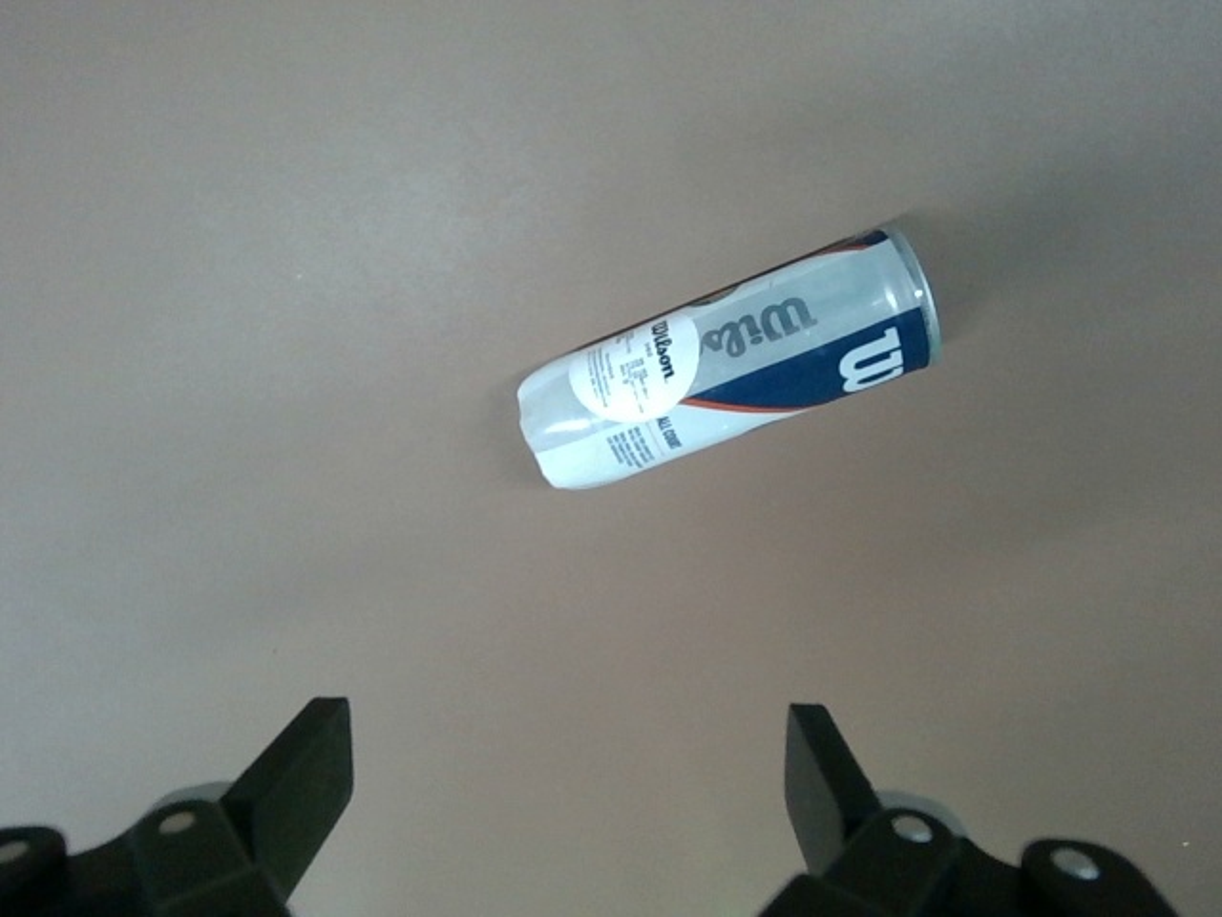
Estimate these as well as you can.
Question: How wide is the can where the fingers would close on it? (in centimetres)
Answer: About 7.2 centimeters across.

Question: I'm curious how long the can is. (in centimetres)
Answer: It's about 21.1 centimeters long.

